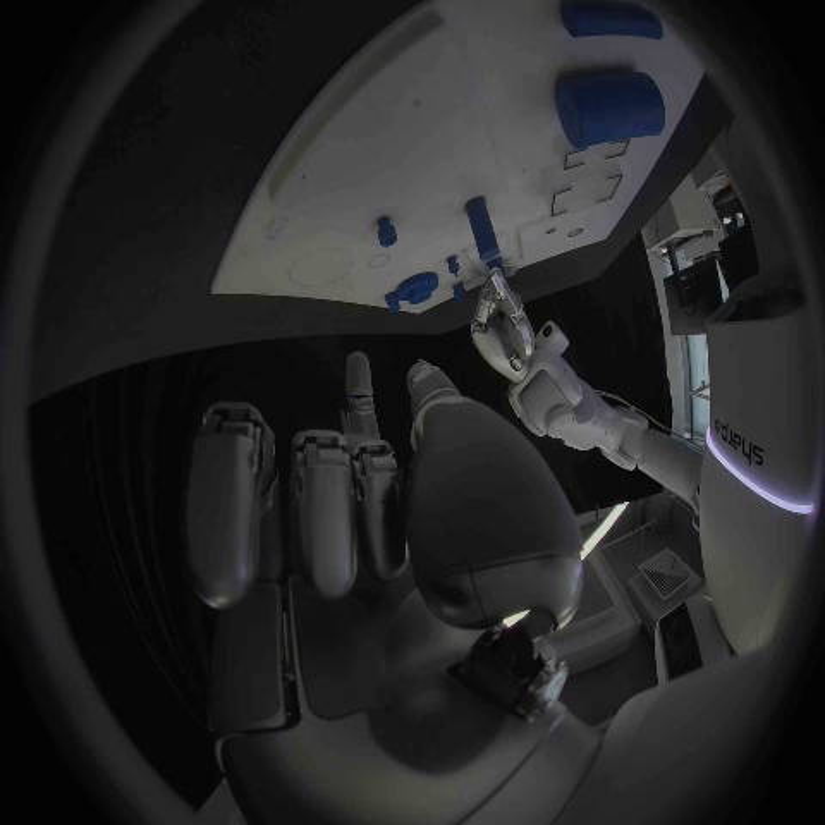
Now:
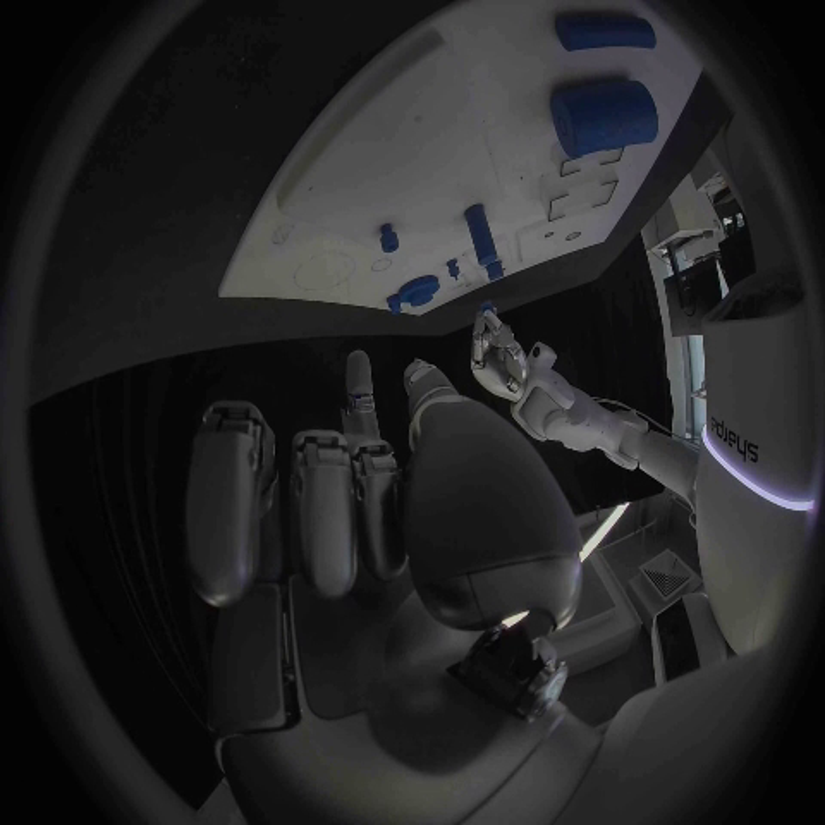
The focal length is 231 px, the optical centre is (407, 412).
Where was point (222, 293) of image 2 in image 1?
[215, 289]
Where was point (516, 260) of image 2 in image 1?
[517, 257]
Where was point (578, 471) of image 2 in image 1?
[578, 470]
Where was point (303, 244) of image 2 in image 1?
[297, 239]
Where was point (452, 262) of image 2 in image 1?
[452, 258]
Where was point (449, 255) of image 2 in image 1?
[449, 251]
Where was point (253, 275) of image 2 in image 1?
[247, 271]
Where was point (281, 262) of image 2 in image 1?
[275, 257]
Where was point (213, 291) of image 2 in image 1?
[207, 288]
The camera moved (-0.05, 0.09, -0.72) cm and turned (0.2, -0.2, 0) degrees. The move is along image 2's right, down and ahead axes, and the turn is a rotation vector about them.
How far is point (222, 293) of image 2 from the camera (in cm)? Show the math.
Match in image 1: (215, 289)
Lens distortion: too large to triangulate
Estimated depth ~ 15.7 cm
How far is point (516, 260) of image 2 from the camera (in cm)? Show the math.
Match in image 1: (517, 257)
Lens distortion: too large to triangulate
Estimated depth ~ 30.4 cm
